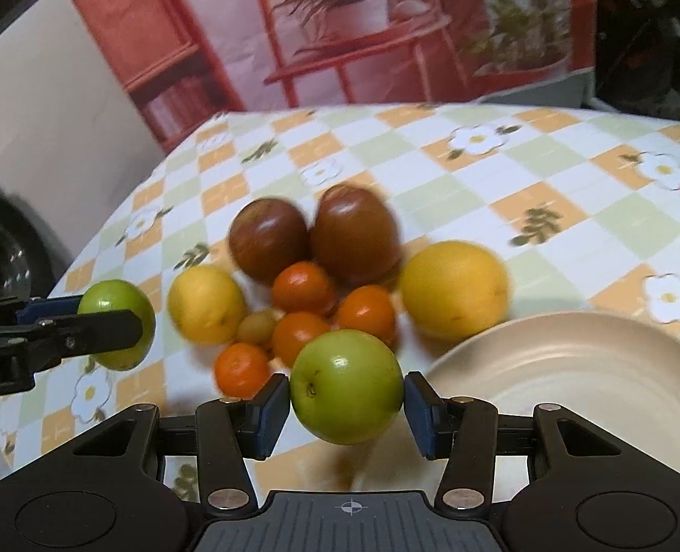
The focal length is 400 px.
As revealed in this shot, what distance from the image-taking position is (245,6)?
66.9 centimetres

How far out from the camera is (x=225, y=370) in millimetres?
230

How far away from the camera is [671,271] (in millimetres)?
195

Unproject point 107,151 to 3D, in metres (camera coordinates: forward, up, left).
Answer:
(1.060, 0.396, 0.731)

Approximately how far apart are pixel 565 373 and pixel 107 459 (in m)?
0.20

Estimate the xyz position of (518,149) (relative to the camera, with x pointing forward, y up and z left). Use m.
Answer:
(0.324, 0.116, -0.161)

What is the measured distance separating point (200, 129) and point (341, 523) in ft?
2.21

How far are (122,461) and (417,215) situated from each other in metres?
0.28

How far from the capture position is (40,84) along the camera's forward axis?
2.734 ft

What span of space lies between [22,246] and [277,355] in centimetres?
121.3

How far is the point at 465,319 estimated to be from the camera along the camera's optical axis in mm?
188

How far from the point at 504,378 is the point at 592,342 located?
52 mm

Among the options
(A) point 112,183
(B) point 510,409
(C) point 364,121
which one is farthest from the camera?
(A) point 112,183

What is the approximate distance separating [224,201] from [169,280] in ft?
0.36

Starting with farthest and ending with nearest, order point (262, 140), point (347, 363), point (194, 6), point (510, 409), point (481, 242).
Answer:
point (194, 6), point (262, 140), point (481, 242), point (510, 409), point (347, 363)

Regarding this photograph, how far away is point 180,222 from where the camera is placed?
0.42 metres

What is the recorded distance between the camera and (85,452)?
65 millimetres

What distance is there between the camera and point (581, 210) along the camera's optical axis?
255 mm

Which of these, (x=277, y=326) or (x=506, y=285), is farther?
(x=277, y=326)

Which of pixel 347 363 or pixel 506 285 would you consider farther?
pixel 506 285

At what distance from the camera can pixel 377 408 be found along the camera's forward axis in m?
0.13

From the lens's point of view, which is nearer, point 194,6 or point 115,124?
point 194,6

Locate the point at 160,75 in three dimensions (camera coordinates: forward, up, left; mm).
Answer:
(704, 426, 380)
